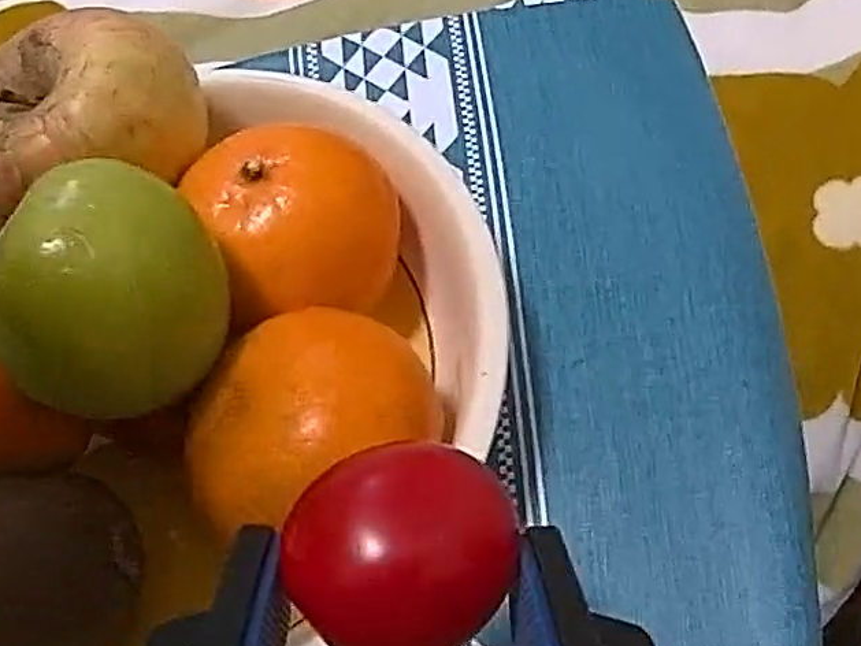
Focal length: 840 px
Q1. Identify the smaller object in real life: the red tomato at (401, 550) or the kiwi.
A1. The red tomato

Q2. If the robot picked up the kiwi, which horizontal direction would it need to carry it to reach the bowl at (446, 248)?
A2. Right

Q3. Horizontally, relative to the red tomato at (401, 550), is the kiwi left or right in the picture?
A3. Left

